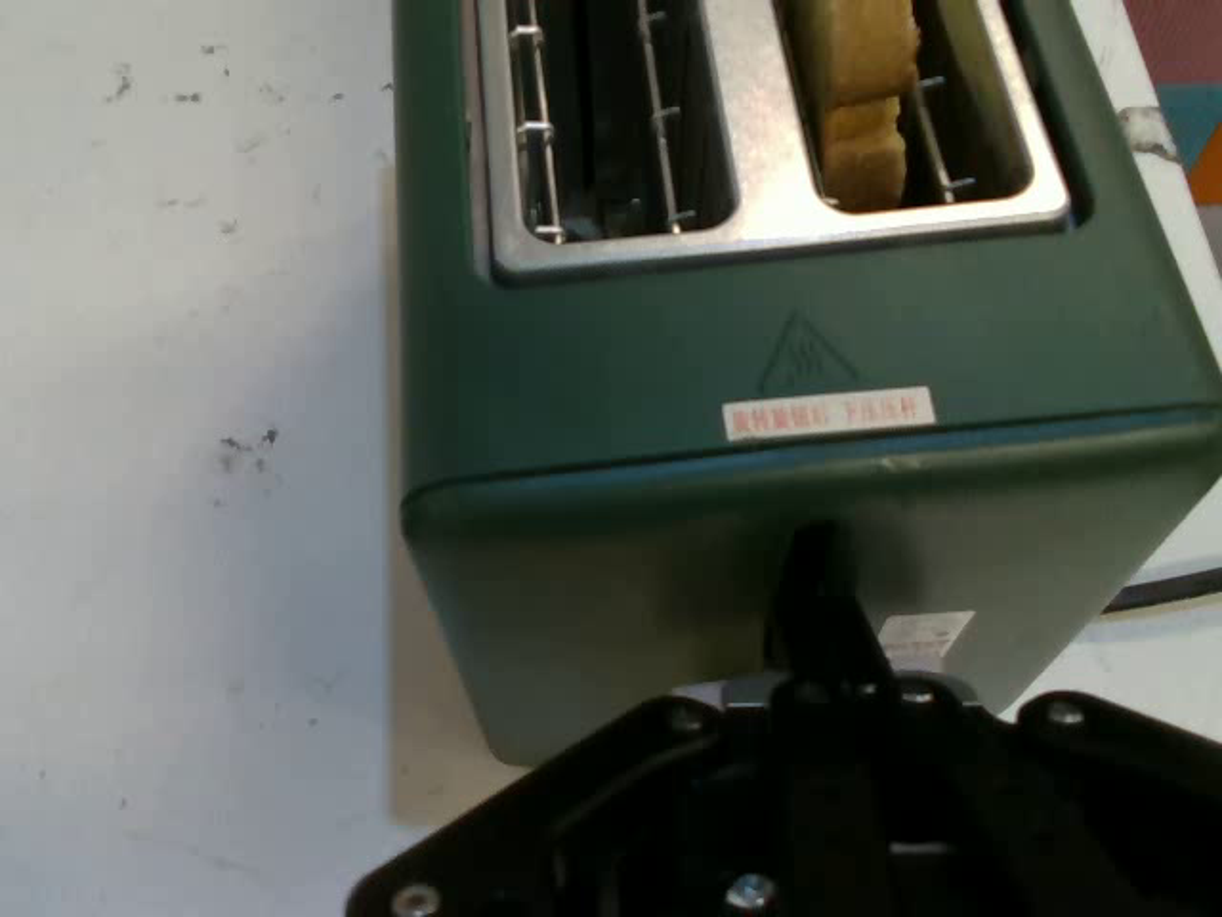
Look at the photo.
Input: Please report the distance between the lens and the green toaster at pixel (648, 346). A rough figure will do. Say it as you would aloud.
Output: Eighteen centimetres.
